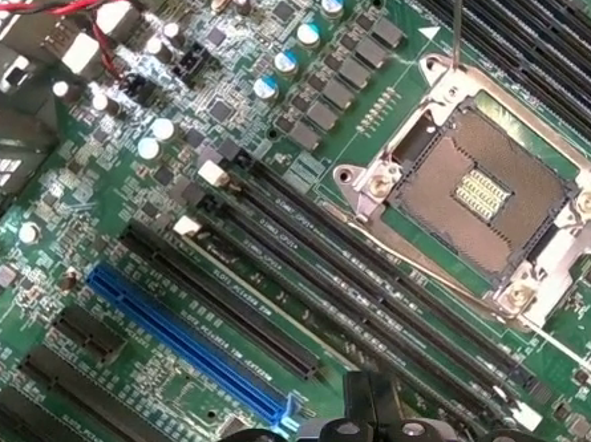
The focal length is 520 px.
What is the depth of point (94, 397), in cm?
20.2
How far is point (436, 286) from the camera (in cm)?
21.1
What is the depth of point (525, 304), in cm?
20.7
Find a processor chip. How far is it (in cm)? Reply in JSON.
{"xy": [485, 197], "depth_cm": 21.1}
